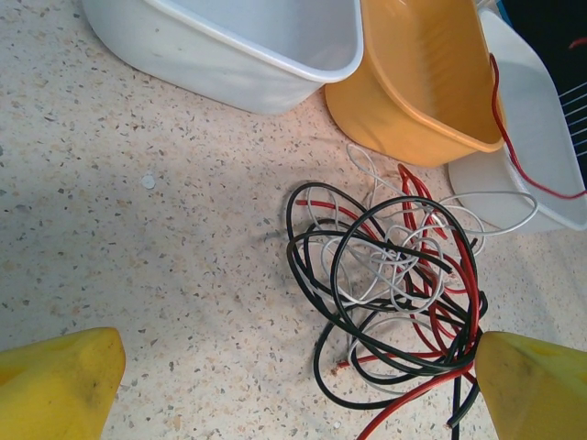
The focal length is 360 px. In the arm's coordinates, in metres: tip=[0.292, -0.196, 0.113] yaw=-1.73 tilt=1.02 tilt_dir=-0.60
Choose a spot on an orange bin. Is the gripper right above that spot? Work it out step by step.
Orange bin: pixel (413, 92)
Where the gripper would land: (178, 359)
Offset right in the picture ≈ 0.200 m
Offset up in the picture ≈ 0.258 m
Picture right, in the arm's axes = (cos(yaw), sin(yaw)) = (cos(-1.73), sin(-1.73)) = (-0.159, -0.987)
Picture up, in the arm's axes = (-sin(yaw), cos(yaw)) = (0.987, -0.159)
Move = offset right * picture right + offset up * picture up = 0.200 * (-0.159, -0.987) + 0.258 * (0.987, -0.159) = (0.223, -0.238) m
Goal = tip + move = (0.292, -0.196) + (0.223, -0.238) = (0.515, -0.434) m
Distance to move = sqrt(0.223^2 + (-0.238)^2) = 0.326 m
Lined up (within 0.02 m)? 0.326 >= 0.02, so no
